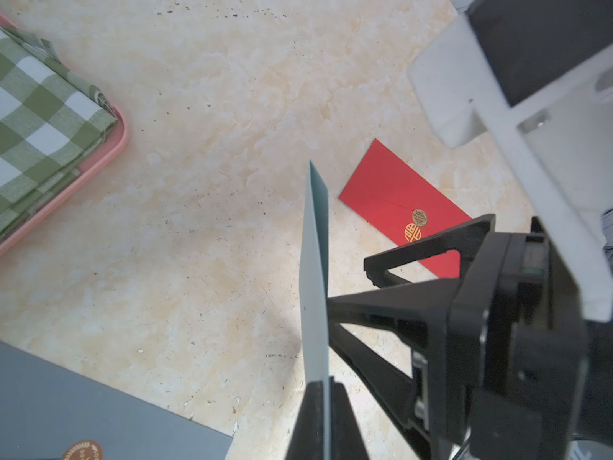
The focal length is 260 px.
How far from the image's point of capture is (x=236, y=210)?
0.299 m

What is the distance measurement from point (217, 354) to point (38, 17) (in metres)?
0.385

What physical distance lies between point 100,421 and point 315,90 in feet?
1.356

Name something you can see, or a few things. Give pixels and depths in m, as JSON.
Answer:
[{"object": "red envelope", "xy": [399, 203], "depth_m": 0.351}]

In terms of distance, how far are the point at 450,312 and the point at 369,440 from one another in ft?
0.918

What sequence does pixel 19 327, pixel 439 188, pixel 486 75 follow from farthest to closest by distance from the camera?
1. pixel 439 188
2. pixel 19 327
3. pixel 486 75

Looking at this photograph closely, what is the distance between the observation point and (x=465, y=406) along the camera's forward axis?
7.2 centimetres

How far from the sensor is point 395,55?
0.417 meters

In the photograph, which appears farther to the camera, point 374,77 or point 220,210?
point 374,77

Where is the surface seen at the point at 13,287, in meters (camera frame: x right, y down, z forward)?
(-0.259, 0.048, 0.237)

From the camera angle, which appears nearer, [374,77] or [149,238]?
[149,238]

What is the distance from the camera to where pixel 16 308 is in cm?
23.3

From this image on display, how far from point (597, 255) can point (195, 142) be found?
33.3 centimetres

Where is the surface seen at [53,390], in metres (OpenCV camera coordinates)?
(-0.218, 0.129, 0.224)

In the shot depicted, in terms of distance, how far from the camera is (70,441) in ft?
0.714

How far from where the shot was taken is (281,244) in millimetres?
301

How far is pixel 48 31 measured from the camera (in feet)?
0.983

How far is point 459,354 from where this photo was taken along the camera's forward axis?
0.069m
